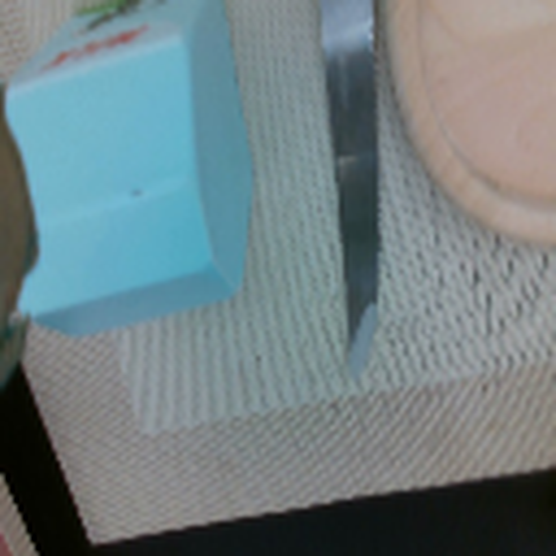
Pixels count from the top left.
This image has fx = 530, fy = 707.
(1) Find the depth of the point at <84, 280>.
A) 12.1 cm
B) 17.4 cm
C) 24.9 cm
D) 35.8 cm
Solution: A
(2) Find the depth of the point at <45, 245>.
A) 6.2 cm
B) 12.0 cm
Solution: B
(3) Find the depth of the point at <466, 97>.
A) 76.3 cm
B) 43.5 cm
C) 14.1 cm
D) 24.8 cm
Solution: C
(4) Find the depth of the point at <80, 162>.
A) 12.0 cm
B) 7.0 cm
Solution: A
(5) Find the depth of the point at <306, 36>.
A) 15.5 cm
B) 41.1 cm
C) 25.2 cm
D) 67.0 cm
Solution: A
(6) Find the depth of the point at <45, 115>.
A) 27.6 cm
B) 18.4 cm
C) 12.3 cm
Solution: C
